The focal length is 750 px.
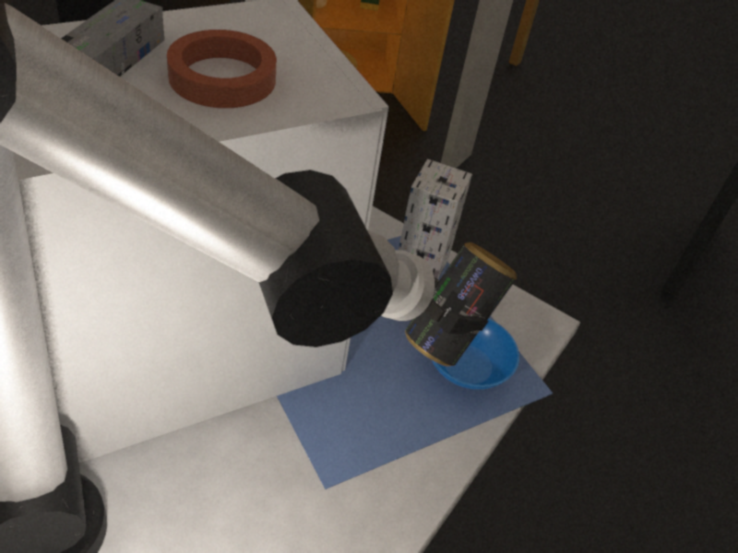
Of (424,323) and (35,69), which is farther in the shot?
(424,323)

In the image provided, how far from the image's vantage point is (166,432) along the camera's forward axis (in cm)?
94.8

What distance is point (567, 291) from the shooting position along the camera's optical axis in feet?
7.266

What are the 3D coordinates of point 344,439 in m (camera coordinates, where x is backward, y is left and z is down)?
(-0.975, 0.032, 0.211)

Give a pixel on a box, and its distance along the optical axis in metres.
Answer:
(434,213), 1.090 metres

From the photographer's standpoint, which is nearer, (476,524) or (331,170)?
(331,170)

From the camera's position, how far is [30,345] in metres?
0.594

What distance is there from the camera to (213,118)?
69.4 centimetres

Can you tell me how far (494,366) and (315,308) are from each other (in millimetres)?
567

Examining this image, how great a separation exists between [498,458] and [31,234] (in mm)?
1374

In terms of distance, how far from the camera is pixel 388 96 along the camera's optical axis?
2.825 meters

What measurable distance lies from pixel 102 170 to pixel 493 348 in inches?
29.06

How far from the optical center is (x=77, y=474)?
784 mm

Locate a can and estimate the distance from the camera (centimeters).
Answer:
[464, 295], 77.1 centimeters

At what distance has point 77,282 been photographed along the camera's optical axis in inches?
27.89

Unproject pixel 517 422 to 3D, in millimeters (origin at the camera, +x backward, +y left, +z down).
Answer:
(-1870, -370, 363)

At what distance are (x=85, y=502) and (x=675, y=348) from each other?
5.678 feet

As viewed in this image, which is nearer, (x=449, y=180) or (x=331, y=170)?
(x=331, y=170)

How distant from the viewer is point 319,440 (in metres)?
0.969
